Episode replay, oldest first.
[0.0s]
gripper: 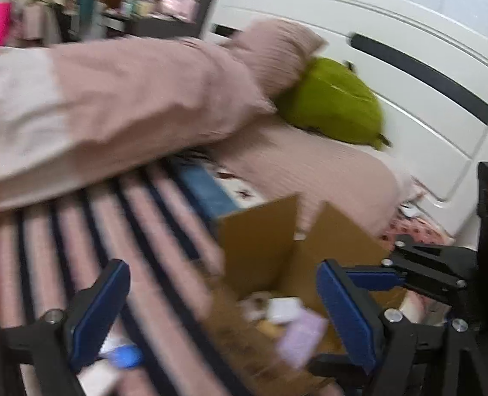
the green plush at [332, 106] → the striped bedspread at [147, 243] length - 55.6 centimeters
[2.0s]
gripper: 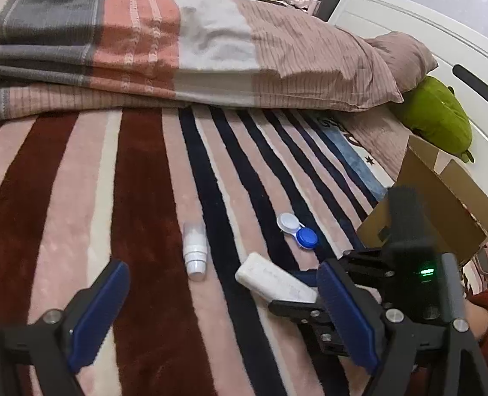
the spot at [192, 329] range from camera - 20.6 centimeters
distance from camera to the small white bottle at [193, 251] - 24.9 centimeters
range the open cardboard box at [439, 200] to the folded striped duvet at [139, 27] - 52.6 centimeters
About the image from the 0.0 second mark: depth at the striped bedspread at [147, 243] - 40.8 centimeters
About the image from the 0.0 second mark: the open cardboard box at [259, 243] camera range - 29.9 centimeters
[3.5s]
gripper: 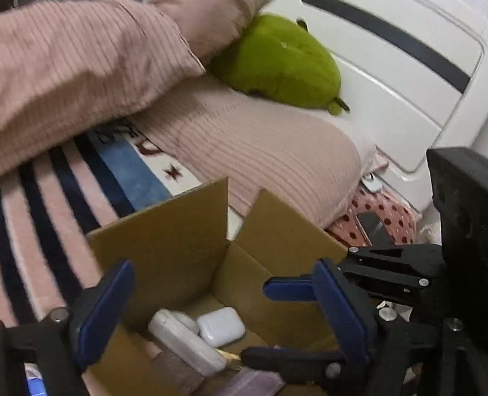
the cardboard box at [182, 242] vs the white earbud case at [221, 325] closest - the cardboard box
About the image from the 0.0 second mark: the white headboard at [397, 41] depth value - 60.6 centimeters
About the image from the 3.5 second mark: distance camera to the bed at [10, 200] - 29.4 centimeters
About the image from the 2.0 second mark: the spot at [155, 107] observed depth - 45.3 centimeters
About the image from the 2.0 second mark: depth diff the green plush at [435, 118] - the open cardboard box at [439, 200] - 39.9 centimeters
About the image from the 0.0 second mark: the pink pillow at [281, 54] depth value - 56.6 centimeters
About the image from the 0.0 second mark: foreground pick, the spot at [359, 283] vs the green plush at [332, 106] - the spot at [359, 283]
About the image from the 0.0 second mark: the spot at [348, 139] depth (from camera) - 67.7 centimeters
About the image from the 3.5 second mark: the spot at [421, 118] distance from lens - 53.2 centimeters
